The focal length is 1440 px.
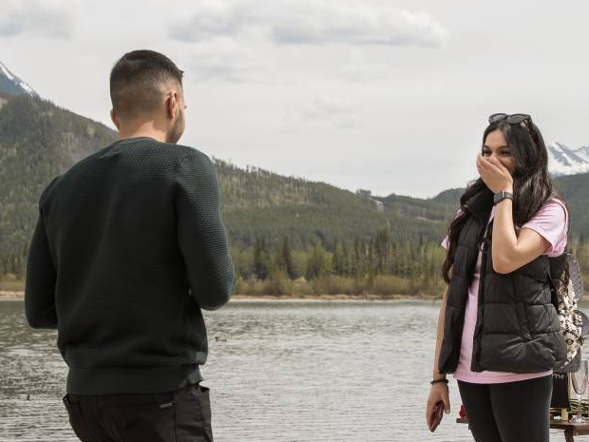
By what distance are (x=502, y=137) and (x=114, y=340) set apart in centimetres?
263

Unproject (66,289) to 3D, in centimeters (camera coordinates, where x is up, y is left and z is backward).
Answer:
(-26, 85, -537)

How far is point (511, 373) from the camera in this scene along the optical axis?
6.77 m

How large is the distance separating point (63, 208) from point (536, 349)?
8.33 ft

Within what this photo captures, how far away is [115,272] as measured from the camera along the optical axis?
204 inches

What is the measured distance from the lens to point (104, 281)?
520 centimetres

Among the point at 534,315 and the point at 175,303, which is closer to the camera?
the point at 175,303

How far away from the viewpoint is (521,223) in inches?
274

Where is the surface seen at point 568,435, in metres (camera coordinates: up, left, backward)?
(-1.16, -1.48, -7.70)

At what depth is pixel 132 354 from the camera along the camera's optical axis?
5.13 m

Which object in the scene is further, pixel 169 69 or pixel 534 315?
pixel 534 315

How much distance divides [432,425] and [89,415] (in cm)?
233

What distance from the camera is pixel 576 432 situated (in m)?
7.15

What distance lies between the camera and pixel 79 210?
5.28m

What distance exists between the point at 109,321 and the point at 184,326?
27cm

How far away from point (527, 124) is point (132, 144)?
8.32ft

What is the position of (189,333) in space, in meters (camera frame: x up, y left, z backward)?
(-0.41, 0.38, -5.23)

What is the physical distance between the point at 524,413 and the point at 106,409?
2.45 m

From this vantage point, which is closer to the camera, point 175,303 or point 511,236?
point 175,303

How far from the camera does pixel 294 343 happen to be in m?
75.0

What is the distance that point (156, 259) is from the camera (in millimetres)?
5171
